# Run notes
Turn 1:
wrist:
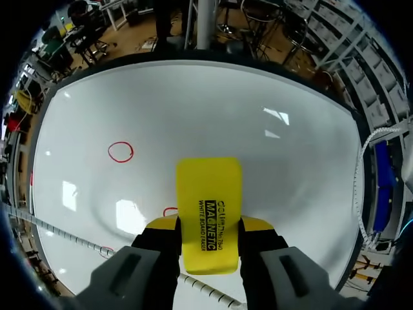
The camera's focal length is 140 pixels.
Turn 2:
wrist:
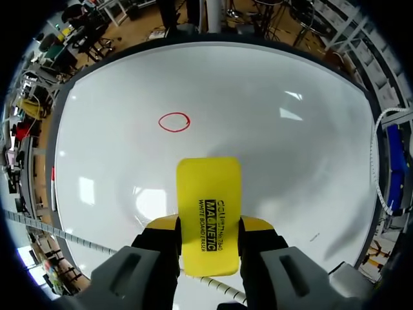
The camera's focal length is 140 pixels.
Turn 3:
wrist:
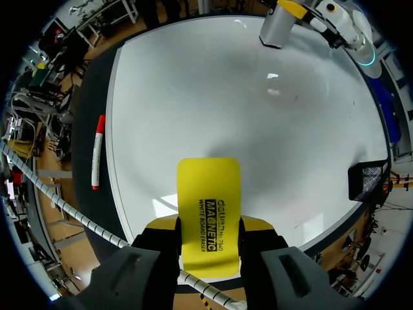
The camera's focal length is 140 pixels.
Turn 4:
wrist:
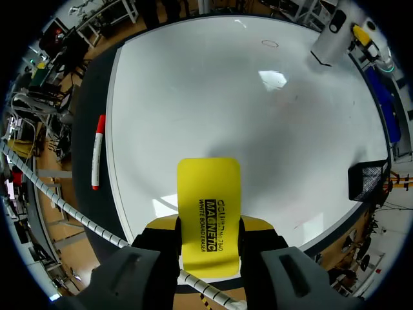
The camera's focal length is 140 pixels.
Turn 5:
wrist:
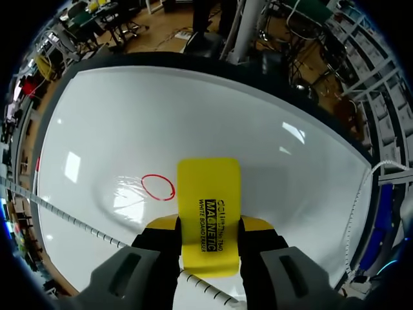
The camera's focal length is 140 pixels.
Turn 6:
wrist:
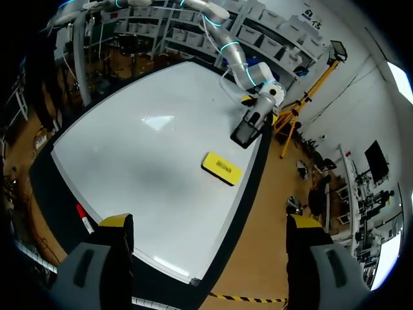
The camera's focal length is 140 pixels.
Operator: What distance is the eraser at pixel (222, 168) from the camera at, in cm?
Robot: 36.6 cm.
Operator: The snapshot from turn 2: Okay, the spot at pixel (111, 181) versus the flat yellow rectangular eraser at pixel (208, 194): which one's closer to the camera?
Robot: That would be the flat yellow rectangular eraser at pixel (208, 194).
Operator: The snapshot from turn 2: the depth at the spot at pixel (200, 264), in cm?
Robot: Estimated at 8.4 cm.
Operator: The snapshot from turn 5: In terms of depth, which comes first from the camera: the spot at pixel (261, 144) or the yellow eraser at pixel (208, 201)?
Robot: The yellow eraser at pixel (208, 201) is in front.
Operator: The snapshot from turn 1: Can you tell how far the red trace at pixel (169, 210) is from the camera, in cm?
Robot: That's 13.7 cm.
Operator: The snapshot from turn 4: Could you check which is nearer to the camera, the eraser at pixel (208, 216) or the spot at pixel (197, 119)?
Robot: The eraser at pixel (208, 216) is closer to the camera.
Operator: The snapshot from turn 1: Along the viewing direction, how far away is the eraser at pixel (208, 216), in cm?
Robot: The camera is 8.8 cm from the eraser at pixel (208, 216).
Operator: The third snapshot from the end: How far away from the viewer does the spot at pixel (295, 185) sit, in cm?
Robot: The depth is 17.5 cm.
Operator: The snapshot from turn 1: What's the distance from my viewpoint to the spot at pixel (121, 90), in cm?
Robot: Somewhere near 16.3 cm.
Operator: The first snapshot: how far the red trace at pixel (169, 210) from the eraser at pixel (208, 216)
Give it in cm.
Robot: That's roughly 6.7 cm.
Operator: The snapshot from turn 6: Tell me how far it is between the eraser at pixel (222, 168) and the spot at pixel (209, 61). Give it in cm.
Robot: My estimate is 217.5 cm.
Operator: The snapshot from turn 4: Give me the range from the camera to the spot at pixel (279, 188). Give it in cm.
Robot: Somewhere near 17.5 cm.
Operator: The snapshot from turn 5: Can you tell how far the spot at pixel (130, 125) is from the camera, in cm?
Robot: I'd say 15.2 cm.
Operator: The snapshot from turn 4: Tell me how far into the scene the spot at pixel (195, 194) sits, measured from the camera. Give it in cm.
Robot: 9.3 cm.
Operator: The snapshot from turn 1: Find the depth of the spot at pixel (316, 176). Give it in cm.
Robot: It's about 15.7 cm away.
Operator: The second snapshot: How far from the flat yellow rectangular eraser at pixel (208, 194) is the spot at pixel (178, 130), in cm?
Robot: They're about 10.3 cm apart.
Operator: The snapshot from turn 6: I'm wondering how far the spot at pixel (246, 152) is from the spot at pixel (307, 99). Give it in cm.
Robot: It's about 162.0 cm.
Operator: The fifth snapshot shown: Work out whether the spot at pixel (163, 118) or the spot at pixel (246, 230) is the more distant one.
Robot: My answer is the spot at pixel (163, 118).
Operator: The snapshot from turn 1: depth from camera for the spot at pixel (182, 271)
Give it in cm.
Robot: Depth: 11.6 cm.
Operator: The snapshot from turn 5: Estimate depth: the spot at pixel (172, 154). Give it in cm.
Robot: Roughly 14.9 cm from the viewpoint.
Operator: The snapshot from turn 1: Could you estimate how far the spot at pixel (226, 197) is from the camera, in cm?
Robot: Looks like 9.1 cm.
